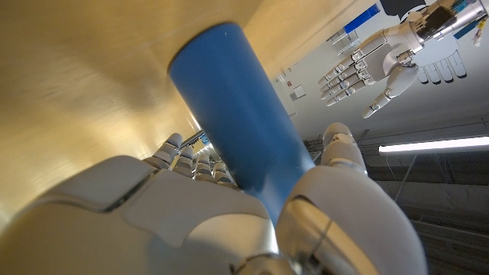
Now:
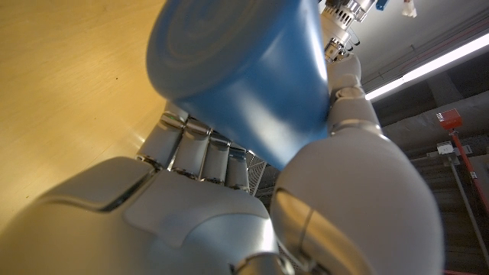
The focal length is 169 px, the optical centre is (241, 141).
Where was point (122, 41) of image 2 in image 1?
[266, 55]
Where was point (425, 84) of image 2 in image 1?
out of view
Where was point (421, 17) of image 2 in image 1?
out of view
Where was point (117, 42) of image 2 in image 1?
[264, 56]
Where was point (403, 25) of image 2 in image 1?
out of view
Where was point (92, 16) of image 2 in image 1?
[268, 44]
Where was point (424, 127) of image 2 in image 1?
out of view
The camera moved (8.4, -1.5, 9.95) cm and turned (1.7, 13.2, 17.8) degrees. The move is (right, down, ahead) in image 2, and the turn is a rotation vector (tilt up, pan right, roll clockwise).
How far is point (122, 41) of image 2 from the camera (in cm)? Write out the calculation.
In image 1: (266, 55)
Lens distortion: small, but non-square pixels can throw off triangulation
Depth by eye ≈ 22.4 cm
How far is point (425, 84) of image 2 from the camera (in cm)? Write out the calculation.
In image 1: out of view, so can't triangulate
Depth by eye ≈ 308.5 cm
